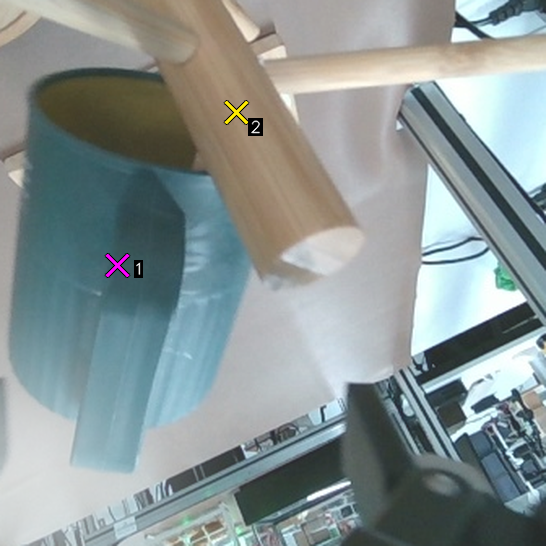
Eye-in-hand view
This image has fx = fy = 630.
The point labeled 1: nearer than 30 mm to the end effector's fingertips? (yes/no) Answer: no
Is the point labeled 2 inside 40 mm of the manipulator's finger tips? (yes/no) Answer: no
